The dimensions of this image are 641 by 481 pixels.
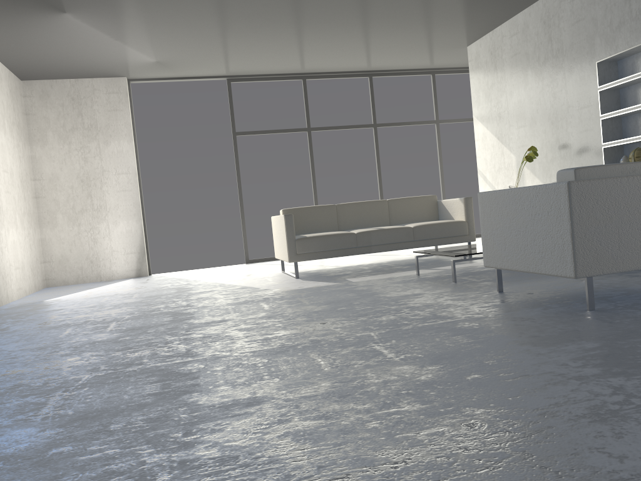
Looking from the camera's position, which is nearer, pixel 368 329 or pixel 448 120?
pixel 368 329

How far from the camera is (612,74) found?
497cm

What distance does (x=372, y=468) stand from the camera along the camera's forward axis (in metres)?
1.18

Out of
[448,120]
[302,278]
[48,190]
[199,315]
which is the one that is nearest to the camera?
[199,315]

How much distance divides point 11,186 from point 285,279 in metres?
3.13

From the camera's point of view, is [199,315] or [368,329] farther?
[199,315]

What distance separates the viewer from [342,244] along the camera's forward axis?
5.12m

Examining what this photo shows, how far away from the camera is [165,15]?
5.07 meters

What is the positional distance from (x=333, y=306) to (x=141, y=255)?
436 cm

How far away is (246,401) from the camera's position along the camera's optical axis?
1707 millimetres

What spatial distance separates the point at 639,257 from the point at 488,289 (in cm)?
97

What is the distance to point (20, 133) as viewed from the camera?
251 inches

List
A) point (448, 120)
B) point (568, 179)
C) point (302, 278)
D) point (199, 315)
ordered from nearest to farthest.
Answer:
point (568, 179) < point (199, 315) < point (302, 278) < point (448, 120)

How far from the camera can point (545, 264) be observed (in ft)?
8.80

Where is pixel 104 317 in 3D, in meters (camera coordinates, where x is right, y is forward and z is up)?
(-1.47, 3.77, -0.53)

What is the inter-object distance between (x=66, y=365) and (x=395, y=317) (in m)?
1.56

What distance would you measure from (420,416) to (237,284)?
3.72 m

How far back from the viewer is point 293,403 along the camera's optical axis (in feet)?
5.41

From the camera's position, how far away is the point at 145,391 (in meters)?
1.93

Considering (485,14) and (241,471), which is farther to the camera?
(485,14)

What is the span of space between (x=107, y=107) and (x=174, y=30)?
74.8 inches

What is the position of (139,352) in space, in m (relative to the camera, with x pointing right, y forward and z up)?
(-0.84, 2.57, -0.52)

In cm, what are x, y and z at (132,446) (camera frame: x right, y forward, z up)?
(-49, 144, -53)
